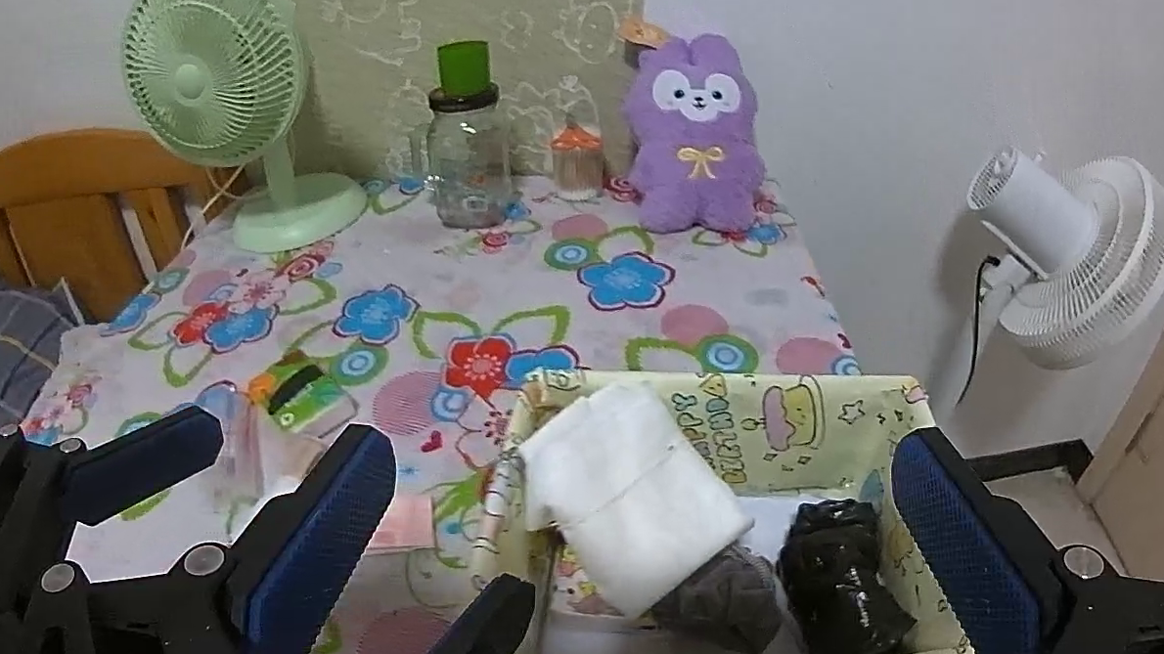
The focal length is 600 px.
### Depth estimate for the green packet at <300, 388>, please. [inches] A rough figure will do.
The depth is 14 in.

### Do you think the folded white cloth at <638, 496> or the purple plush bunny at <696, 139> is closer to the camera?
The folded white cloth.

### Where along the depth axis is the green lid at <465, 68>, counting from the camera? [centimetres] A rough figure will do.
Roughly 54 cm.

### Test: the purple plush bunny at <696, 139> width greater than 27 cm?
No.

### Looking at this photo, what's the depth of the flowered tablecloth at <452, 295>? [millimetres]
Maybe 505 mm.

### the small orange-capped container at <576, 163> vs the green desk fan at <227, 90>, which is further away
The more distant is the small orange-capped container.

